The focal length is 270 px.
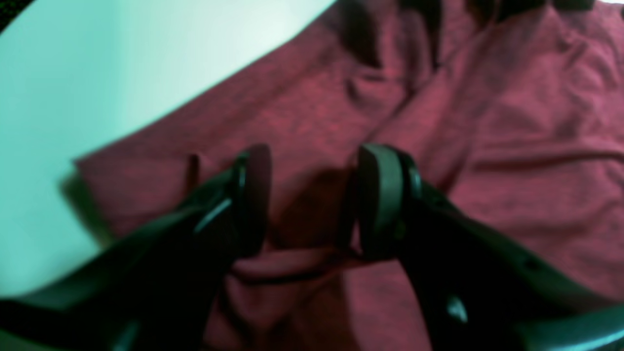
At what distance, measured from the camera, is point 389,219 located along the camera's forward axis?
0.09 m

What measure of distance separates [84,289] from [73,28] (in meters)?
0.13

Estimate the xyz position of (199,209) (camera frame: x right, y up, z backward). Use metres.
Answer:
(-0.035, -0.009, -0.078)

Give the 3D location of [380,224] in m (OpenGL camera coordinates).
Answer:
(0.022, -0.016, -0.091)

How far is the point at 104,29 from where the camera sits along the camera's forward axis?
12.2 centimetres

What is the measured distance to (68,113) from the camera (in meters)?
0.12

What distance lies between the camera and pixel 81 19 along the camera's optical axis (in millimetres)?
119

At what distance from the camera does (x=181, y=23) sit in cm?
13.1

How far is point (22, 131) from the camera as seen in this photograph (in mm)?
112

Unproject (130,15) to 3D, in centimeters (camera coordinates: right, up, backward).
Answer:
(-8.9, 7.8, -12.5)

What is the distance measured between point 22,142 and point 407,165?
0.524 ft

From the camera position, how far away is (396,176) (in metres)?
0.09

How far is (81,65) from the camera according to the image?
11.9 cm

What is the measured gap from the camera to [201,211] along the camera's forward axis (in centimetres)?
7.7
